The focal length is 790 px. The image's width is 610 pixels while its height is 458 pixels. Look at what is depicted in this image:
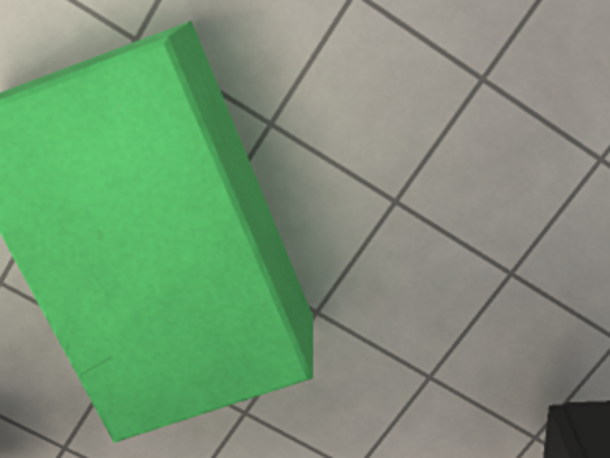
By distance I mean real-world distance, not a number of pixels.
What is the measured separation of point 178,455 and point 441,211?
0.194ft

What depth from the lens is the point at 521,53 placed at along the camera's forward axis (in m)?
0.107

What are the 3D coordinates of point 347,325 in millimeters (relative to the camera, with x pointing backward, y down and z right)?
(-123, 15, 7)

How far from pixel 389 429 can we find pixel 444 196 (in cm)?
4.1

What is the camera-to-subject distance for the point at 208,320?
0.101 meters

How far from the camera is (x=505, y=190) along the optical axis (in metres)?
0.114

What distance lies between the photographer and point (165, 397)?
105 millimetres

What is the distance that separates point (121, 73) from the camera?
0.090 meters

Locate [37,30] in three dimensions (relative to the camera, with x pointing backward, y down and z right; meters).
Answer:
(-0.108, -0.027, -0.036)

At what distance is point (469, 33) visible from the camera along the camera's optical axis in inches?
4.20

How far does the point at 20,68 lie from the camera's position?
0.109 m

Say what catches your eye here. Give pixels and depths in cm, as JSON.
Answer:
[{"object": "block", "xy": [142, 233], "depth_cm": 9.7}]

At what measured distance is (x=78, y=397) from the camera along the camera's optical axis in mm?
128
